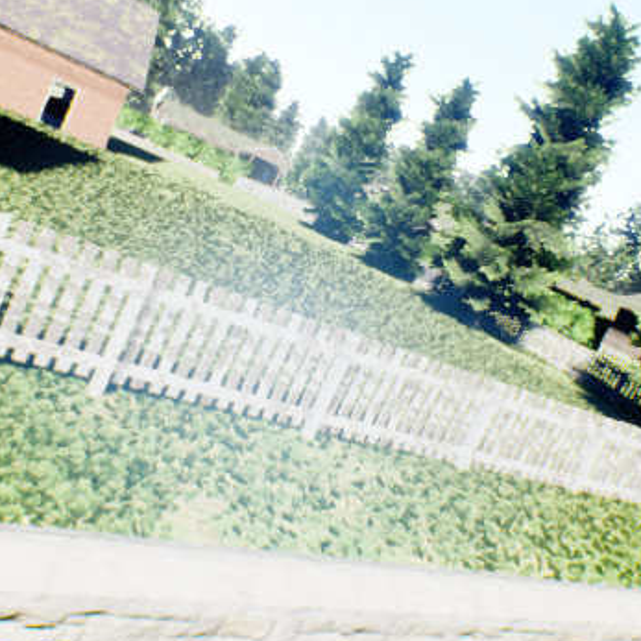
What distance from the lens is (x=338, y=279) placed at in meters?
20.0

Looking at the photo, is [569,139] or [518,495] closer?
[518,495]

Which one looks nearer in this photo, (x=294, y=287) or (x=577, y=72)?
(x=294, y=287)

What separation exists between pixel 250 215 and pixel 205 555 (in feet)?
87.9

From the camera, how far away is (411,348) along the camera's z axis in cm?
1457

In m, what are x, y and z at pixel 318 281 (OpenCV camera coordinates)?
(-0.08, -1.30, 17.99)

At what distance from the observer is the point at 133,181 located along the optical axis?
66.6 feet

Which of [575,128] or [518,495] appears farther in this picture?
[575,128]

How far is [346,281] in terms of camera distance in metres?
20.6

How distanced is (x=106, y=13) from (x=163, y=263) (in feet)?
77.1

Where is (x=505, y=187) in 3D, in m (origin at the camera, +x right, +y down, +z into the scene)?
(7.42, -5.49, 23.45)

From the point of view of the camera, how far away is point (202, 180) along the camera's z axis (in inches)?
1438

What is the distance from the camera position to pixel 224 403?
21.3 ft

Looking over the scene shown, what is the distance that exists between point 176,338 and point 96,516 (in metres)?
2.11

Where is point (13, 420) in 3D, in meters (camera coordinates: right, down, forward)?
(-2.39, 0.74, 4.71)

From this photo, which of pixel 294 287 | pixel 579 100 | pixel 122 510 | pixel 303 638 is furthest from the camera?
pixel 579 100

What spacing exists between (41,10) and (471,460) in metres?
28.1

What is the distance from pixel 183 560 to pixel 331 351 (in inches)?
162

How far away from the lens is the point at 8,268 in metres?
5.06

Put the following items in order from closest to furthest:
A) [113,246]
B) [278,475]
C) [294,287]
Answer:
[278,475] < [113,246] < [294,287]

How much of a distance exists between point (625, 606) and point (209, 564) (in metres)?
3.24

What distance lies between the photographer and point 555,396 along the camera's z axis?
695 inches

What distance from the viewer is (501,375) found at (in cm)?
1680
